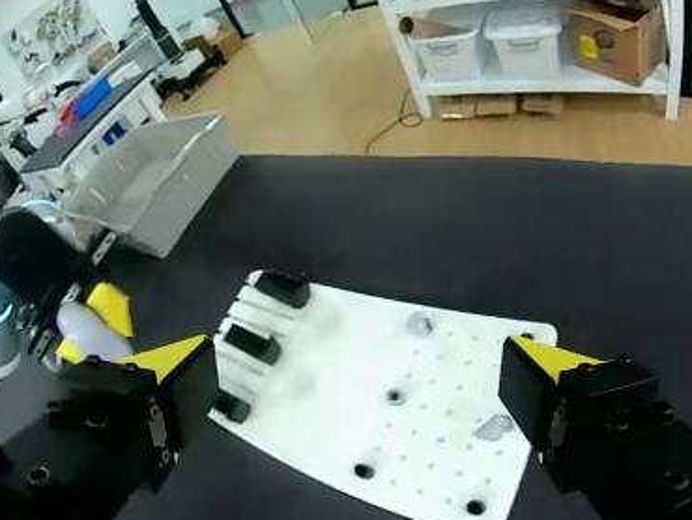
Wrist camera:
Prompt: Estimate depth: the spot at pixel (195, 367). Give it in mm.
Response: 97 millimetres

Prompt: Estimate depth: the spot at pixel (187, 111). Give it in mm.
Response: 3162 millimetres

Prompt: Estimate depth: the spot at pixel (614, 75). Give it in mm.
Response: 1148 millimetres

